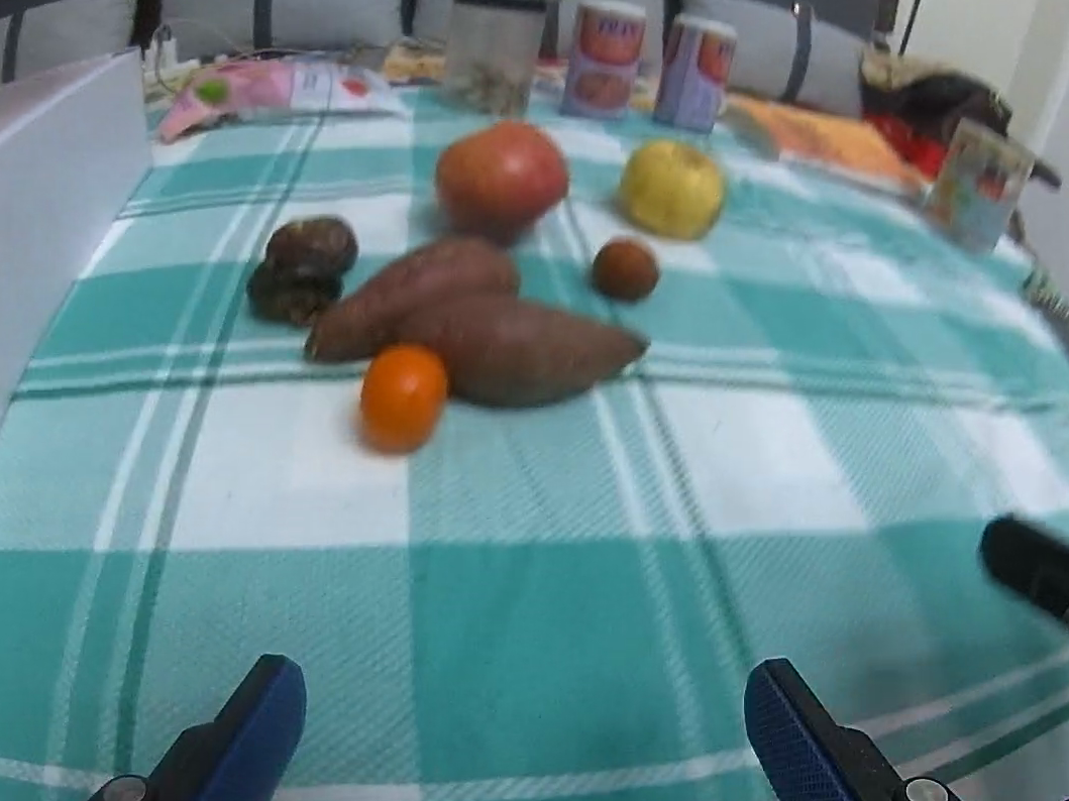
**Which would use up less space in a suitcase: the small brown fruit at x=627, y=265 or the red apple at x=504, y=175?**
The small brown fruit

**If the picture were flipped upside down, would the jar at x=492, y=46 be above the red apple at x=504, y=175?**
No

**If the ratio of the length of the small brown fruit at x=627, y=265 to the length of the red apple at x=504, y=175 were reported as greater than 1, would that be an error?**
Yes

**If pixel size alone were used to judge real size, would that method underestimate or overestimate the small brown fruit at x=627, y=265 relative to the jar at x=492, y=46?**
Overestimate

